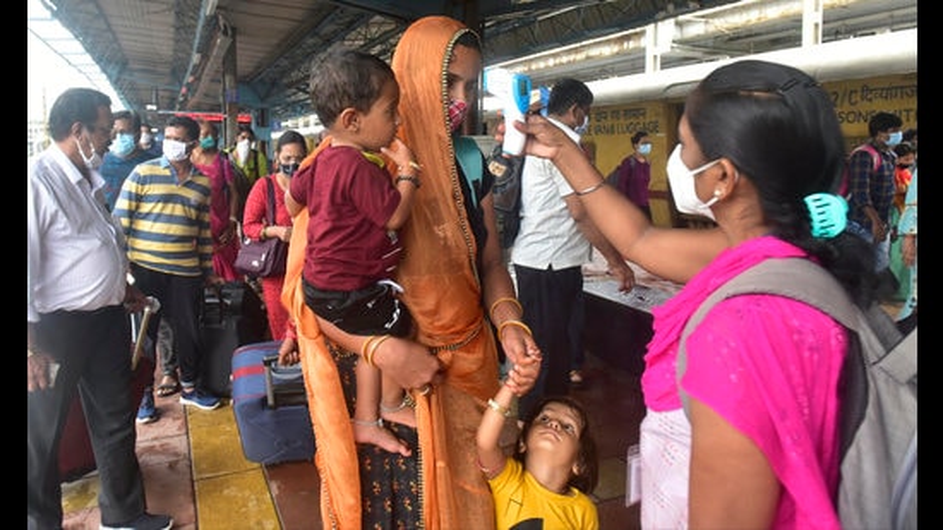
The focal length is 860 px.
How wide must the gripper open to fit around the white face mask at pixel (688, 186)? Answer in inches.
4.7in.
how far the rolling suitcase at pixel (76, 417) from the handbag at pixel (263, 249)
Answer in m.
1.052m.
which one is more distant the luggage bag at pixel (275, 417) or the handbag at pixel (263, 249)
The handbag.
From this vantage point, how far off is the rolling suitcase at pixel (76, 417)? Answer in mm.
3003mm.
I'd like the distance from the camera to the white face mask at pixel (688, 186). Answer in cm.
146.1cm.
